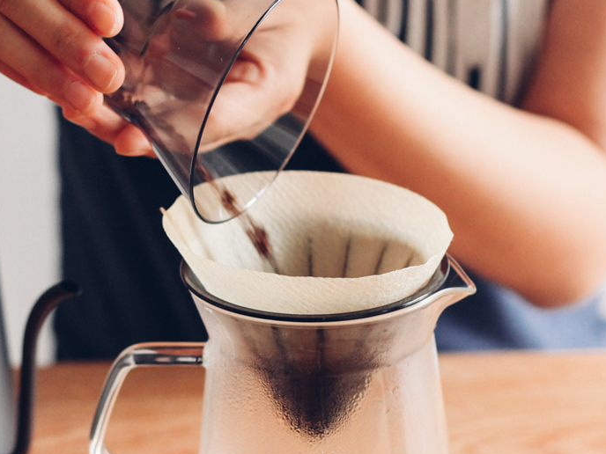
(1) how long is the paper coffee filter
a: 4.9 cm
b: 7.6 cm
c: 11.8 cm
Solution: c
